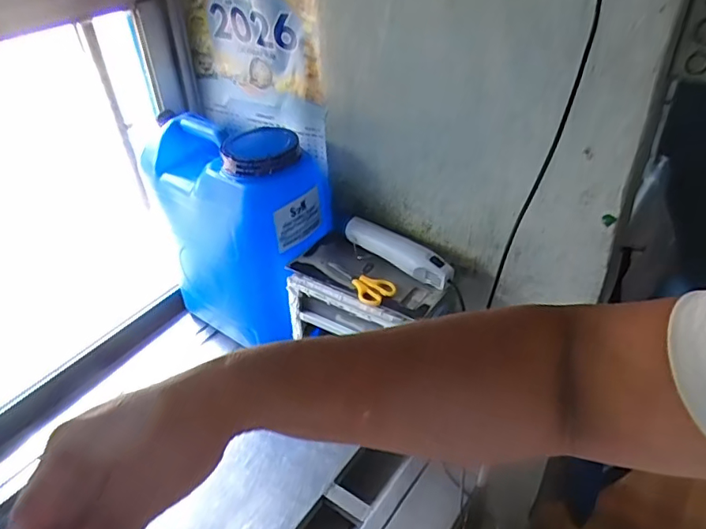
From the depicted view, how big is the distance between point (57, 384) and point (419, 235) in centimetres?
74.8

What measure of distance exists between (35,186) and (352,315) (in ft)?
4.246

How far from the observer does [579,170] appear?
651mm

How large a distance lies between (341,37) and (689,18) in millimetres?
433

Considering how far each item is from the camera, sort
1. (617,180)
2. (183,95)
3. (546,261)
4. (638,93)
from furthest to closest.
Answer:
(183,95), (546,261), (617,180), (638,93)

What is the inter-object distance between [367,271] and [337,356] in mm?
567

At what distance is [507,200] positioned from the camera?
0.769 m

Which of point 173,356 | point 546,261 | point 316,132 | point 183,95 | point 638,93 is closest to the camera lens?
point 638,93

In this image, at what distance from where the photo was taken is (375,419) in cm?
31.4

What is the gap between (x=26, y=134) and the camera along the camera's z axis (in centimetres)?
153.1

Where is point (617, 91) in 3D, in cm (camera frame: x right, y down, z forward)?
(28.4, -18.6, 58.2)

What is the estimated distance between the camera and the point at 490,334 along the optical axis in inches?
13.02

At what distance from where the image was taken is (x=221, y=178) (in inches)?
33.44

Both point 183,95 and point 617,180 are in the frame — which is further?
point 183,95

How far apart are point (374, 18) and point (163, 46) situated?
0.449 metres

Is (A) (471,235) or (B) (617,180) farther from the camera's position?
(A) (471,235)

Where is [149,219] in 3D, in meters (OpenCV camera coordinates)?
(-0.649, -0.142, 1.729)

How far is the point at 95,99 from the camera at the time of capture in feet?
4.836

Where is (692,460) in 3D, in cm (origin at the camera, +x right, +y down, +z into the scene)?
(17.7, 10.2, 28.3)

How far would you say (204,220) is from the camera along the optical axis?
918mm

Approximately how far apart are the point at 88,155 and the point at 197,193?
2.899 ft

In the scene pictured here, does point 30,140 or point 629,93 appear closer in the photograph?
point 629,93

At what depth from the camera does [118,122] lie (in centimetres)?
150.1
